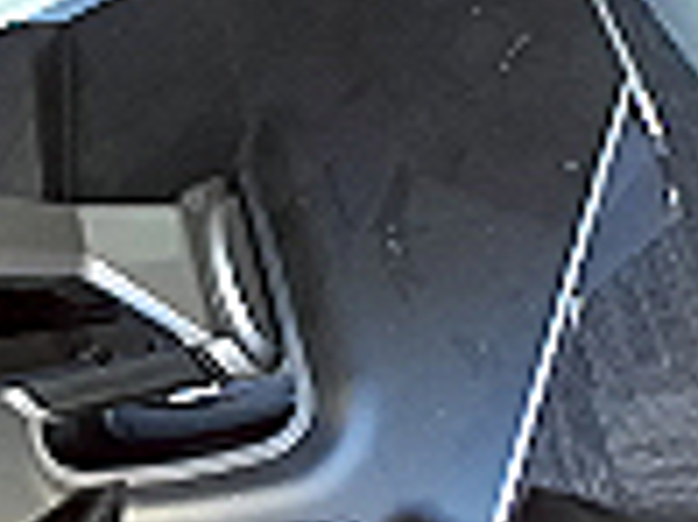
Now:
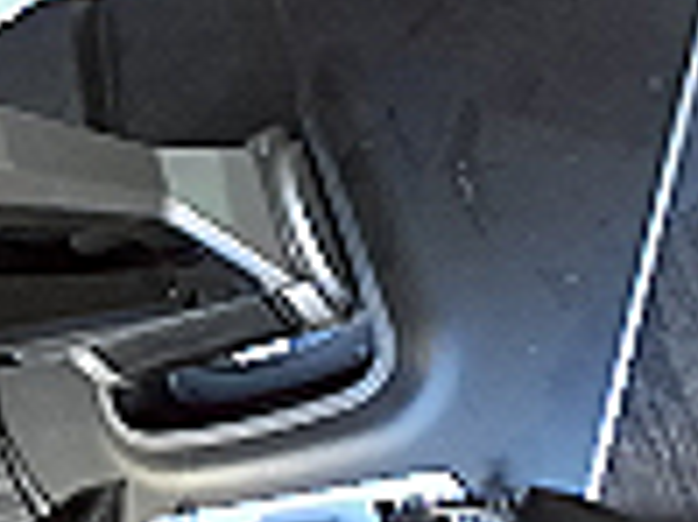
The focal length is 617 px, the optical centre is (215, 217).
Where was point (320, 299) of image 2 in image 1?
[243, 356]
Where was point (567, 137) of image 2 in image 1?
[488, 210]
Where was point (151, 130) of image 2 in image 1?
[103, 167]
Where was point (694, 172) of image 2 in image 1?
[604, 250]
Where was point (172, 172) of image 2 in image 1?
[94, 231]
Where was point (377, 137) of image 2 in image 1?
[312, 194]
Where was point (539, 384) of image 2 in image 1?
[447, 448]
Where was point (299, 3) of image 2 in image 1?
[250, 56]
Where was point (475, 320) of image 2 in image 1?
[392, 381]
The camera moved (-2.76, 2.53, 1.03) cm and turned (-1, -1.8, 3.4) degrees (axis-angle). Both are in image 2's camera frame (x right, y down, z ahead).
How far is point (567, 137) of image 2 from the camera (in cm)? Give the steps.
Match in image 1: (488, 210)
Lens distortion: small
Corrected for the turn = (488, 210) rotated by (1, 1.8, -3.4) degrees = (510, 182)
Disparity in x = 510 - 567 = -57 px
Pixels from centre = 510 - 215 = 295 px
Depth = (focal length * move right - pixels from centre * move ahead) / disparity = (617 * (-2.76) - 295 * 1.03) / (-57) = (-1702.92 - 303.85) / (-57) = -2006.77 / (-57) = 35.2 cm
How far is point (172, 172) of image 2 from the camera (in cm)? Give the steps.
Match in image 1: (94, 231)
Lens distortion: small
Corrected for the turn = (94, 231) rotated by (1, 1.8, -3.4) degrees = (115, 227)
Disparity in x = 115 - 172 = -57 px
Pixels from centre = 115 - 215 = -100 px
Depth = (focal length * move right - pixels from centre * move ahead) / disparity = (617 * (-2.76) - (-100) * 1.03) / (-57) = (-1702.92 - (-103)) / (-57) = -1599.92 / (-57) = 28.1 cm
